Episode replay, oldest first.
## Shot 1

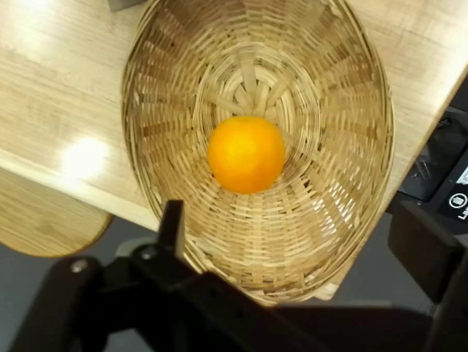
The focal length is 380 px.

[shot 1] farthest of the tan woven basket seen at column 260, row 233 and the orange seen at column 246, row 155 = tan woven basket
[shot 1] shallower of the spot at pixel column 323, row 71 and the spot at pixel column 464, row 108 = spot at pixel column 323, row 71
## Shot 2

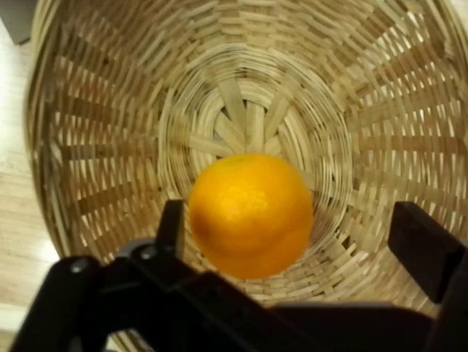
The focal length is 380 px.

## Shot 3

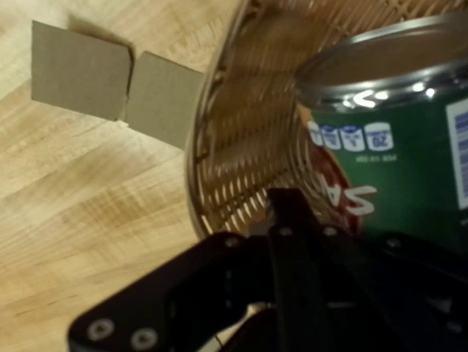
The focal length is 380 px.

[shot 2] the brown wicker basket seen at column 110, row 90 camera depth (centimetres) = 17
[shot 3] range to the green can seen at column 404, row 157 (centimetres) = 11
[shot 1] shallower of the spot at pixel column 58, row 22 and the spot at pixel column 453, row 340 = spot at pixel column 453, row 340
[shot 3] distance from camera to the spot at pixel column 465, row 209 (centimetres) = 12
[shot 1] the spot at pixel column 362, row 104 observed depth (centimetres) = 25
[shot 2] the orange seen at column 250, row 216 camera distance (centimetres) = 15
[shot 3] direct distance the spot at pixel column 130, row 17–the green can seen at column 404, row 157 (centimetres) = 14
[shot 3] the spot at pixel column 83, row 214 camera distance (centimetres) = 25
